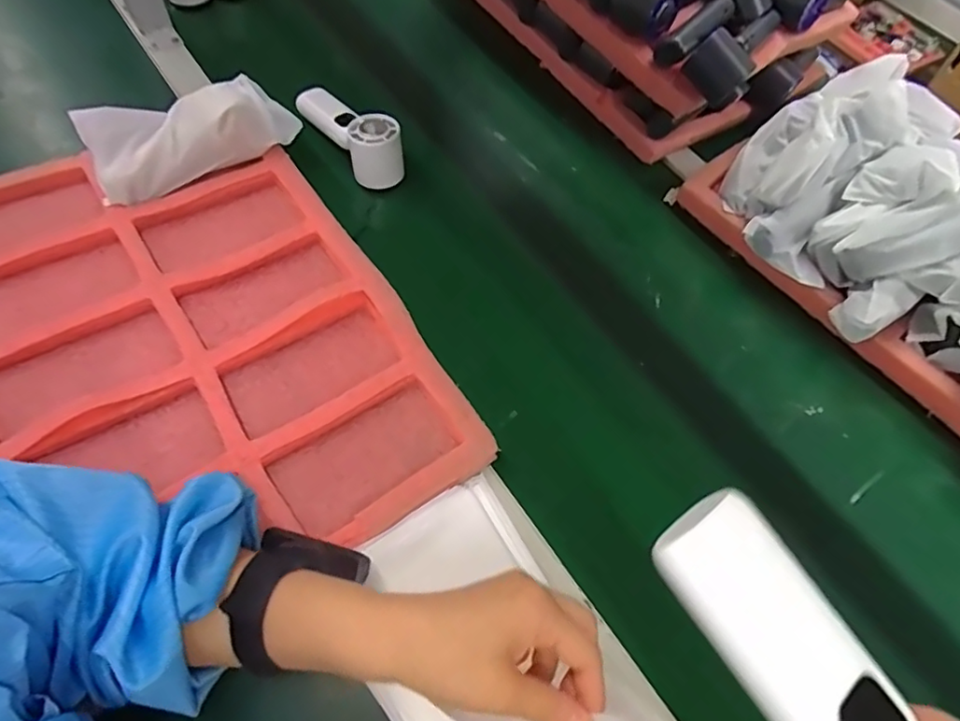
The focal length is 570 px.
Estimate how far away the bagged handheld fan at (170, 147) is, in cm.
56.7
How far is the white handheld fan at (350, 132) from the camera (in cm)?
63.0
